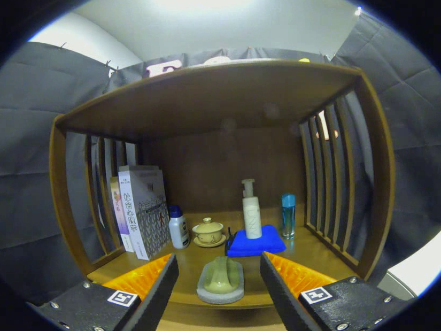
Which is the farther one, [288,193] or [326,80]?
[288,193]

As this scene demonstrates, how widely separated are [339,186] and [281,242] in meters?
0.200

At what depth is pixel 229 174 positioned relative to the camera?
0.531 meters

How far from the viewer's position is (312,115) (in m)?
0.380

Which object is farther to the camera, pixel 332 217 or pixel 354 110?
pixel 354 110

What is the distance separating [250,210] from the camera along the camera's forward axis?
0.429 metres

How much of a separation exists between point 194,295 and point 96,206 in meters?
0.307

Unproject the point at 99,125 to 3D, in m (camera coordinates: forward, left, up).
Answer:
(0.313, 0.265, 0.110)

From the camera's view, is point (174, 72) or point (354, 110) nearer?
point (174, 72)

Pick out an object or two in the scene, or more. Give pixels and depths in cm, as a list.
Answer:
- blue bottle [288, 215]: 40.7 cm
- saucer [209, 246]: 39.5 cm
- grey dish [221, 281]: 19.9 cm
- blue cap [176, 211]: 41.2 cm
- blue cloth [256, 244]: 36.4 cm
- countertop stand upright books [141, 212]: 35.4 cm

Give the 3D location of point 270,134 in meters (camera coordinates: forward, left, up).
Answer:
(0.522, -0.155, 0.114)

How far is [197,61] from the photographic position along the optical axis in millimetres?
1073

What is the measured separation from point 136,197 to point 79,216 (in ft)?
2.169

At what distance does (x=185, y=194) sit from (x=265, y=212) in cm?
26.2

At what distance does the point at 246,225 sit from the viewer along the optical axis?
429 mm

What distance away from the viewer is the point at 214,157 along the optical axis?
540 millimetres

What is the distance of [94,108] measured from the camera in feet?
0.778

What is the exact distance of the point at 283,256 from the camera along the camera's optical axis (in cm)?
31.9
